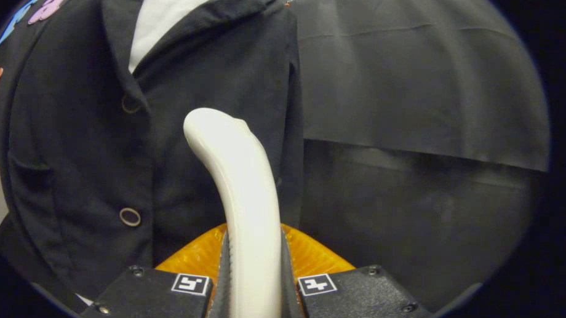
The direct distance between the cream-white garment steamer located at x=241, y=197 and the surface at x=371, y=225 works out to 44 cm.
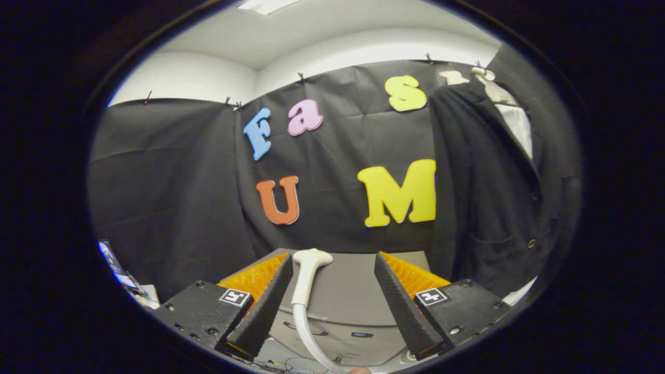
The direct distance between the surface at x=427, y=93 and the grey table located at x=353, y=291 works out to 98 cm.
